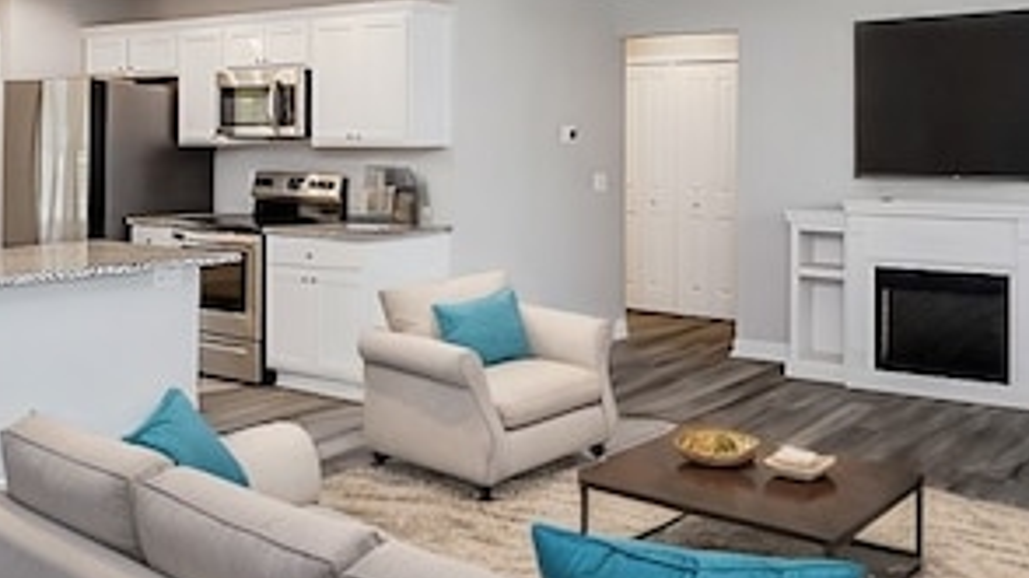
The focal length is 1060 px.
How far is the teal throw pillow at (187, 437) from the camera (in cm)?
249.4
